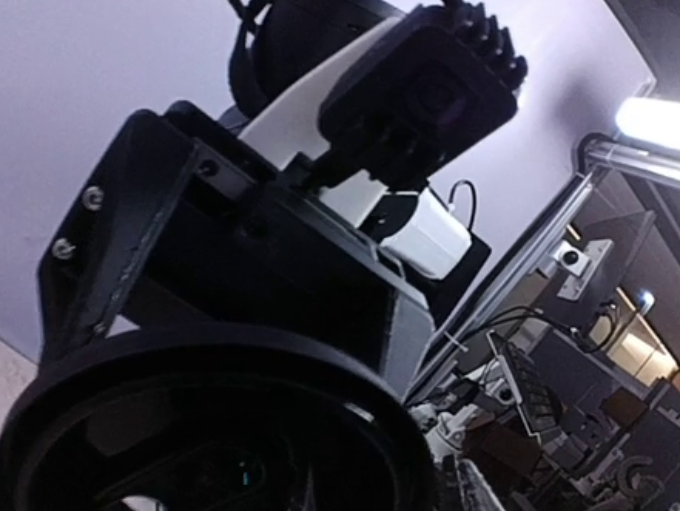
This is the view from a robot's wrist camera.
From the lens, the surface at (85, 402) is about 92 millimetres away.
From the lens, the surface at (105, 121) is about 623 millimetres away.
From the lens, the surface at (491, 326) is about 858 millimetres away.
From the lens, the surface at (540, 479) is about 3164 millimetres away.
From the lens, the surface at (191, 196) is about 165 millimetres away.
From the lens, the surface at (341, 297) is about 179 millimetres away.
